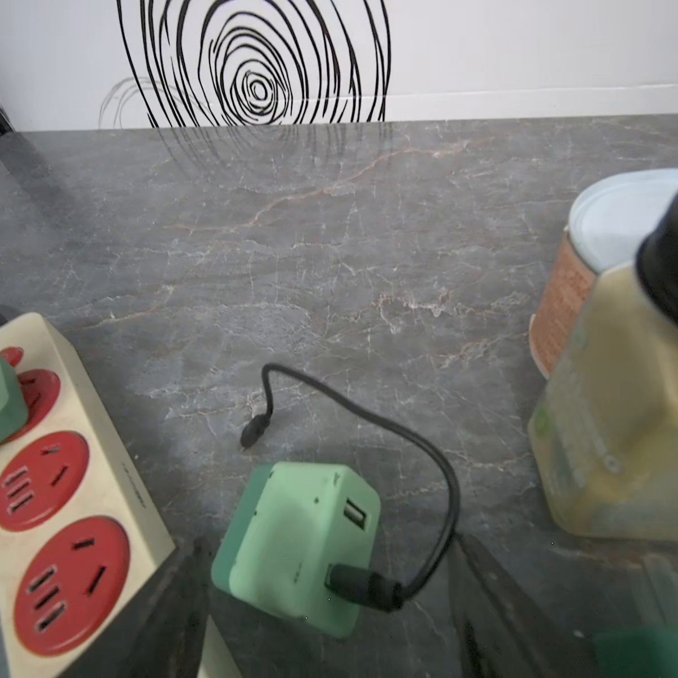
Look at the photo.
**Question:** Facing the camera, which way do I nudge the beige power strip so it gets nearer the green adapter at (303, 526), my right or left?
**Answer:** left

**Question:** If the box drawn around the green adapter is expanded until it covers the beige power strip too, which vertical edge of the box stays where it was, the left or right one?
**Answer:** right

